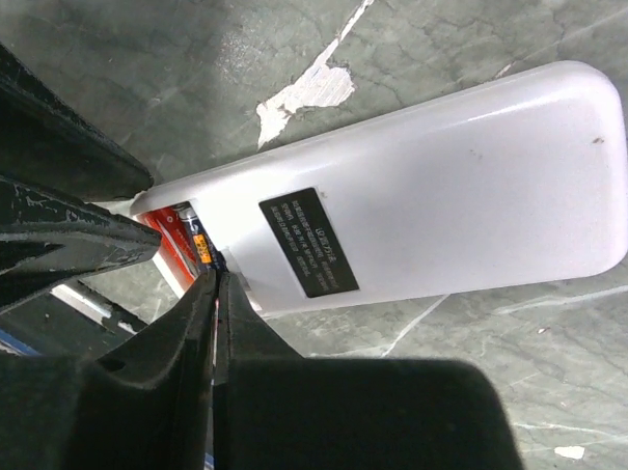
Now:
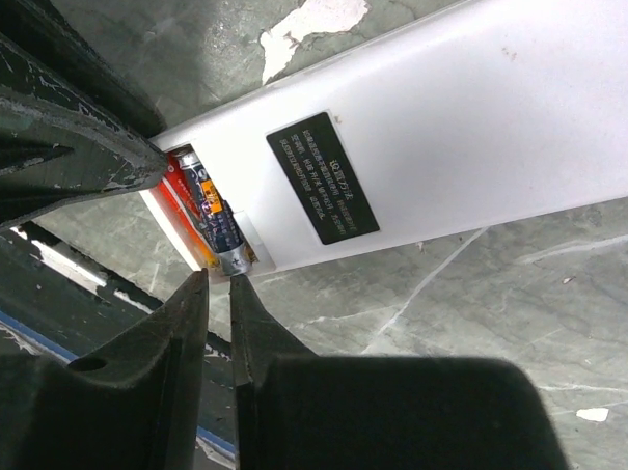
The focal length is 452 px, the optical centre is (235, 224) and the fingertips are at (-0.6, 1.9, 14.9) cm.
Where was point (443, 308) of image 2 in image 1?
[426, 350]
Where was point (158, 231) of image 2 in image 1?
[159, 272]
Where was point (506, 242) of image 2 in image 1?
[484, 294]
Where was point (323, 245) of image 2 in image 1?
[307, 297]
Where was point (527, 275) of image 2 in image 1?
[505, 324]
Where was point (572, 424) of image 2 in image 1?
[551, 460]
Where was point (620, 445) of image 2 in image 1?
out of view
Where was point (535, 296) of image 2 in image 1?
[512, 343]
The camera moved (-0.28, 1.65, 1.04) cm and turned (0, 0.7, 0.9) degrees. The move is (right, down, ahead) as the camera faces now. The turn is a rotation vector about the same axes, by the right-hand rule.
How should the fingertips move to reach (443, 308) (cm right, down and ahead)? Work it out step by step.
Match in image 1: (426, 350)
Lens distortion: small
With the camera's turn undone = (426, 350) rotated by (0, -0.7, -0.9) degrees = (421, 346)
Parallax in y = 346 - 308 = 38 px
Pixels from centre = 346 - 224 = 122 px
Depth = (focal length * move down - pixels from centre * move ahead) / parallax = (452 * 1.65 - 122 * 1.04) / 38 = (745.8 - 126.88) / 38 = 618.92 / 38 = 16.3 cm
Right of the camera = (x - centre x) * depth / focal length = (443 - 235) * 16.3 / 452 = 7.5 cm
Down from the camera = (y - centre y) * depth / focal length = (308 - 224) * 16.3 / 452 = 3.0 cm
From the fingertips = (right, down, depth) - fingertips = (7.5, 3.0, 16.3) - (-0.6, 1.9, 14.9) = (8.1, 1.1, 1.4) cm
Between the fingers? no
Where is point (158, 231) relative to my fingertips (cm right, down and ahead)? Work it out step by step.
Match in image 1: (159, 272)
Lens distortion: small
With the camera's turn undone = (159, 272) rotated by (0, -0.7, -0.9) degrees = (154, 273)
Parallax in y = 273 - 231 = 42 px
Pixels from centre = 273 - 224 = 49 px
Depth = (focal length * move down - pixels from centre * move ahead) / parallax = (452 * 1.65 - 49 * 1.04) / 42 = (745.8 - 50.96) / 42 = 694.84 / 42 = 16.5 cm
Right of the camera = (x - centre x) * depth / focal length = (158 - 235) * 16.5 / 452 = -2.8 cm
Down from the camera = (y - centre y) * depth / focal length = (231 - 224) * 16.5 / 452 = 0.3 cm
From the fingertips = (right, down, depth) - fingertips = (-2.8, 0.3, 16.5) - (-0.6, 1.9, 14.9) = (-2.2, -1.6, 1.6) cm
Between the fingers? no
